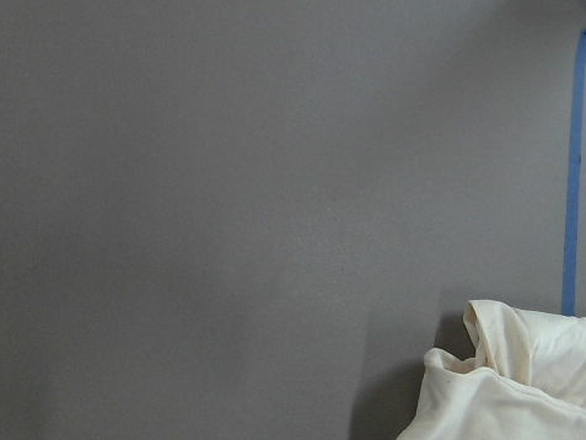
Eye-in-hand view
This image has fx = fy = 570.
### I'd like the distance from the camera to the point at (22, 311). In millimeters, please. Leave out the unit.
197

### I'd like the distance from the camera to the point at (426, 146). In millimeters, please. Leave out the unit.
306

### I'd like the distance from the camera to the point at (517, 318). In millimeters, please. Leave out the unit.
271

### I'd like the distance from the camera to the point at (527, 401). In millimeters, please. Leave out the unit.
253

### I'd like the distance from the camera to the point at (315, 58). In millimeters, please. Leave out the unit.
290

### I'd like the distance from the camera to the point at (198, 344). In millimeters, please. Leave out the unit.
220

